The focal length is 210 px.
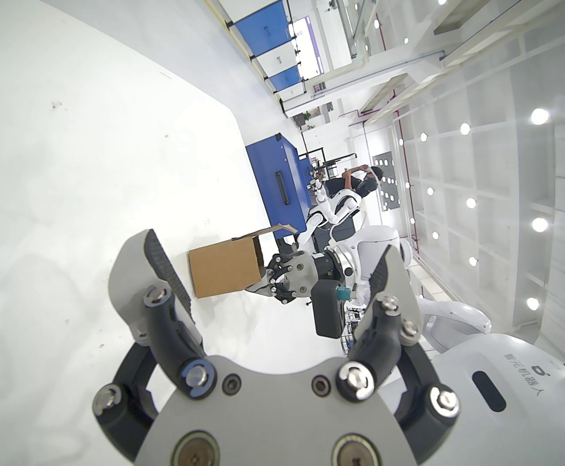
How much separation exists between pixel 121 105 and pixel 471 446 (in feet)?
2.27

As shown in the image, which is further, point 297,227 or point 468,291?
point 468,291

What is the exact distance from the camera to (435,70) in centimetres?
445.0

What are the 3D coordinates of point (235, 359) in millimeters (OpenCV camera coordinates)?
(-76, 234, 402)

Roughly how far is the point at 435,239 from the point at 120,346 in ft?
27.04

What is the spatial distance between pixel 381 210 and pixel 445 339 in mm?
7413

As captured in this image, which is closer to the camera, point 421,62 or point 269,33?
point 269,33

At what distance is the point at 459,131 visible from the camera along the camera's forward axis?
4.80 m

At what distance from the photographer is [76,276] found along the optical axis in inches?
7.50

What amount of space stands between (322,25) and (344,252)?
6.76 m

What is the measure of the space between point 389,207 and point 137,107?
7946 mm

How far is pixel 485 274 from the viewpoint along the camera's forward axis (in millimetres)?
5062

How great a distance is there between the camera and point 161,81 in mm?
384

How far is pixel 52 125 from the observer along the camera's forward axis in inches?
7.66

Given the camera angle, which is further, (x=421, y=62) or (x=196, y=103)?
(x=421, y=62)

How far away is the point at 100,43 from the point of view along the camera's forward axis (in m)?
0.26

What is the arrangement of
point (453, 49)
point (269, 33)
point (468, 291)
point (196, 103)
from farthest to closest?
point (468, 291)
point (453, 49)
point (269, 33)
point (196, 103)

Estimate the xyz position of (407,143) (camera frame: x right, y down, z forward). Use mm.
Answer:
(4239, -3048, 6599)

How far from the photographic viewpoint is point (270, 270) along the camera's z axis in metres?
0.33

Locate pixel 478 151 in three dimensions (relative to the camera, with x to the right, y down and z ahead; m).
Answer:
(4.701, -2.022, 4.554)

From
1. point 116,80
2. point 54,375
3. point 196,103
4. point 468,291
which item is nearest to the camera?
point 54,375

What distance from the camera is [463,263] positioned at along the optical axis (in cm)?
566.5

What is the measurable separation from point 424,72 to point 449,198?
3.24 m
